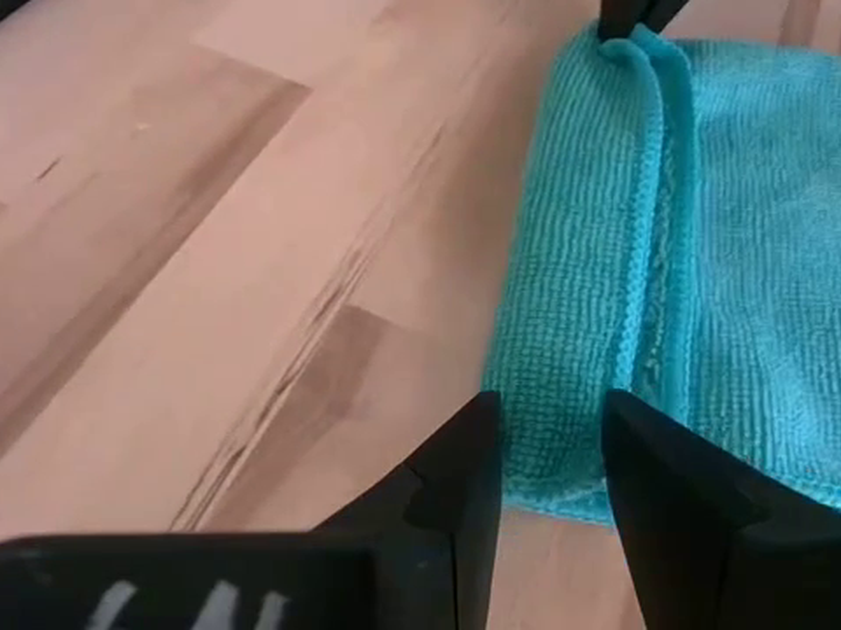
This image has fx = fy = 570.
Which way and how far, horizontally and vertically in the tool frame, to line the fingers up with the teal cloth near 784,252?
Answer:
Move 6.2 centimetres right and 2.1 centimetres up.
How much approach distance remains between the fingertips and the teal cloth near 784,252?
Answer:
Around 4.4 centimetres to go.
